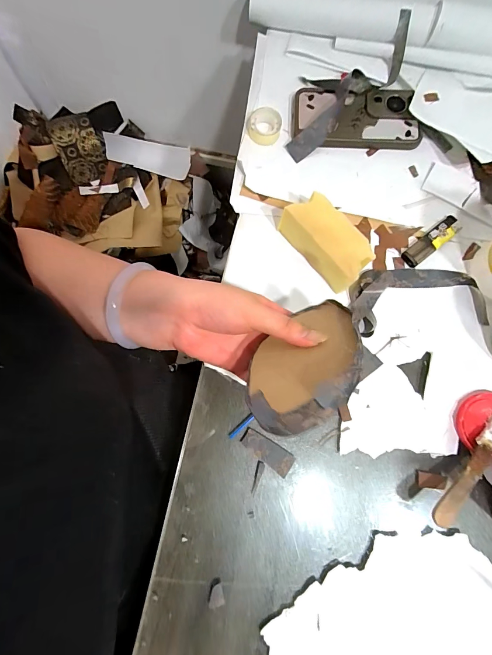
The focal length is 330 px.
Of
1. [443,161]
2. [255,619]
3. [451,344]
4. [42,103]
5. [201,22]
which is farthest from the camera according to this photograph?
[42,103]

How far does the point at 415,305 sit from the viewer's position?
1.259 feet

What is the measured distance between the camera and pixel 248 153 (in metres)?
0.41

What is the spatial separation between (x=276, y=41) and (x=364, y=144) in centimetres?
19.0

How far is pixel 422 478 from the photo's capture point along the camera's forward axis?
0.35m

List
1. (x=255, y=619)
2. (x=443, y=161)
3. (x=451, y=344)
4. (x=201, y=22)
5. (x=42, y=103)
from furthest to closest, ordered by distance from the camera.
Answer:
(x=42, y=103)
(x=201, y=22)
(x=443, y=161)
(x=451, y=344)
(x=255, y=619)

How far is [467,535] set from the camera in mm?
340

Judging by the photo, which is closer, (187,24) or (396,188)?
(396,188)

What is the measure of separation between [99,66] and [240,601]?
0.86 m

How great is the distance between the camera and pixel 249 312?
0.914ft

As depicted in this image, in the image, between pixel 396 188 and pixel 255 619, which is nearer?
pixel 255 619

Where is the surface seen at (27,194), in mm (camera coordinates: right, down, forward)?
(-478, -291, 713)

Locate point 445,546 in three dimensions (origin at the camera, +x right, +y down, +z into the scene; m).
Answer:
(0.207, 0.227, 0.338)

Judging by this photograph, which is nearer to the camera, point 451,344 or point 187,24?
point 451,344

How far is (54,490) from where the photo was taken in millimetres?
198

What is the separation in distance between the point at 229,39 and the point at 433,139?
1.158ft

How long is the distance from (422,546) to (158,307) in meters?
0.36

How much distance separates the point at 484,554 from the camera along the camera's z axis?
33.9 centimetres

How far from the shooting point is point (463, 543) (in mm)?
339

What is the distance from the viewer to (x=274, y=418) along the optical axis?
0.24 m

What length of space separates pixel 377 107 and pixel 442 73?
0.10 m

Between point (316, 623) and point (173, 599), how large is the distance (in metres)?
0.14

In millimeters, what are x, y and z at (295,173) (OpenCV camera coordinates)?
(62, -195, 411)
